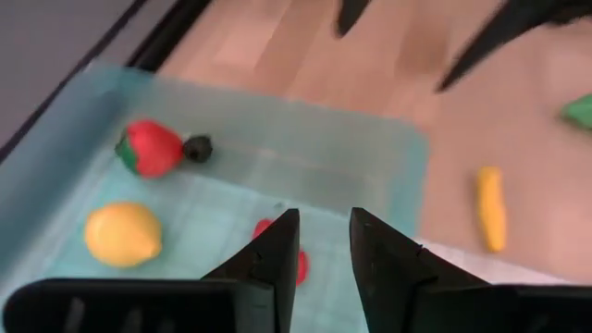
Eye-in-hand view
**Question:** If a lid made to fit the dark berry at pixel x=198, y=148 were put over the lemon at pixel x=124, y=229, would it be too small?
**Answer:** yes

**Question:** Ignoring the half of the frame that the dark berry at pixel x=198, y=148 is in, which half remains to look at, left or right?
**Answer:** right

